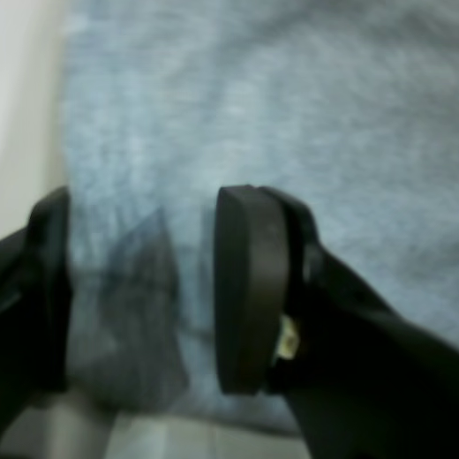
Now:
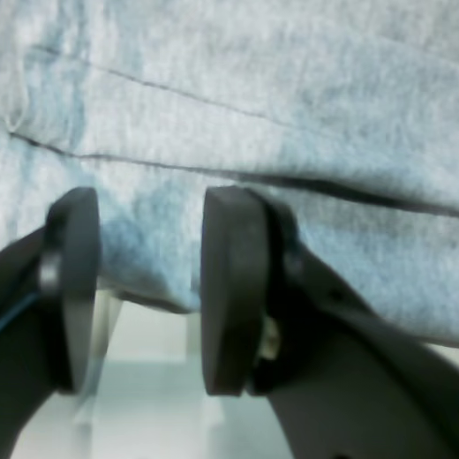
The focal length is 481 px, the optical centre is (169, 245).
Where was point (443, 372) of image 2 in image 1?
on the gripper
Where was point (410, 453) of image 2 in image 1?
on the gripper
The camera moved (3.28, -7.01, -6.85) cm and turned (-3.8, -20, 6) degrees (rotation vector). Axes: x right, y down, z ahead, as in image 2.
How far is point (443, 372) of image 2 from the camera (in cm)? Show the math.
Same point in image 1: it moves with the camera, so can't triangulate
Estimated depth ≈ 6.5 cm
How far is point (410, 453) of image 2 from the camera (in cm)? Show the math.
Same point in image 1: it moves with the camera, so can't triangulate
Estimated depth ≈ 6.1 cm
